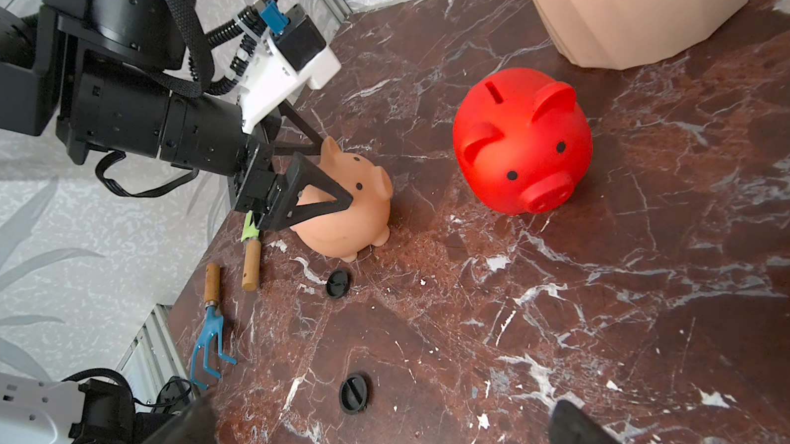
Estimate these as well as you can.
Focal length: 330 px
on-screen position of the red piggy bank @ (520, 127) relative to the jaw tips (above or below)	above
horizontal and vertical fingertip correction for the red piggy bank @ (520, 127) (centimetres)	right by 10.0 / up by 3.7
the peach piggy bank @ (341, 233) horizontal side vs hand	left
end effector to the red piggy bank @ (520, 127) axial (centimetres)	18.2
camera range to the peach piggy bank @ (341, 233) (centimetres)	35.1
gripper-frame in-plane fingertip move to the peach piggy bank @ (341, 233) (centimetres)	left by 4.2 / down by 7.9
